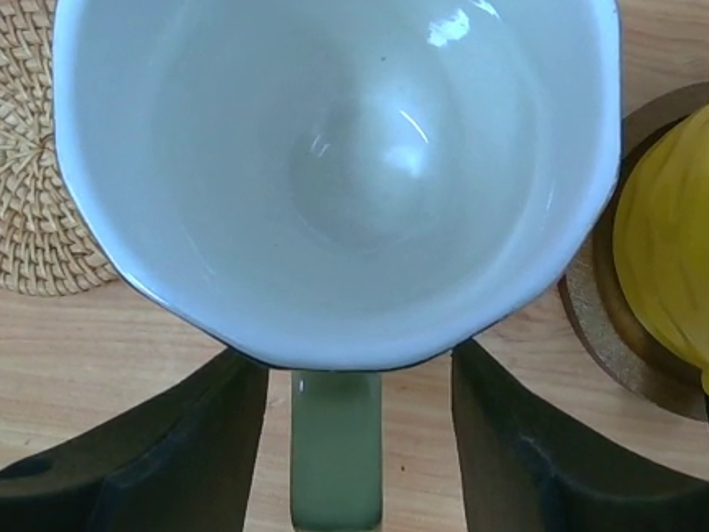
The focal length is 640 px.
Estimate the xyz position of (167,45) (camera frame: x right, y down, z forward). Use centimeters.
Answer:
(-3.0, -3.5, 10.3)

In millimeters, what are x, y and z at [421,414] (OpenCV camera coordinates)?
(22, 50, 210)

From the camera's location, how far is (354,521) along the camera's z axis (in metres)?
0.10

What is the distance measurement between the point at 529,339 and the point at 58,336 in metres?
0.16

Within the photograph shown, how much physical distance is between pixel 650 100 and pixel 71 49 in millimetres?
175

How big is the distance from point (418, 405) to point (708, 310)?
101 mm

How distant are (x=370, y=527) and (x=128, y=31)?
8.7 cm

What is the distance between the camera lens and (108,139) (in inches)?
3.78

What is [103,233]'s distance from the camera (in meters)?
0.09

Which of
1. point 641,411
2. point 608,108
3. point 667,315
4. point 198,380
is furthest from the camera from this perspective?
point 641,411

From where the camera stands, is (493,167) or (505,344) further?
(505,344)

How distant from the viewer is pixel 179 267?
96 mm

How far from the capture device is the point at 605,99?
3.51 inches

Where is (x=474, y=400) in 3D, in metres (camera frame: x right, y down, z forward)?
(0.021, 0.023, 0.109)

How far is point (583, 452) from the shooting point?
0.262 ft

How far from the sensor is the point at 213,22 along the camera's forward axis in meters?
0.11

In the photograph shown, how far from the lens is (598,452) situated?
0.262 ft

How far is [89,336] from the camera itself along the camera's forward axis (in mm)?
218

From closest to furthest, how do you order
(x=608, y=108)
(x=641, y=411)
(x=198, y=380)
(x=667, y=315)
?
(x=608, y=108) < (x=198, y=380) < (x=667, y=315) < (x=641, y=411)

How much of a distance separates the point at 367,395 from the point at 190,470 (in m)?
0.03

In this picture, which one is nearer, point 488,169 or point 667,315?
point 488,169

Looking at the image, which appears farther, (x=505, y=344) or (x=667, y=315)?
(x=505, y=344)
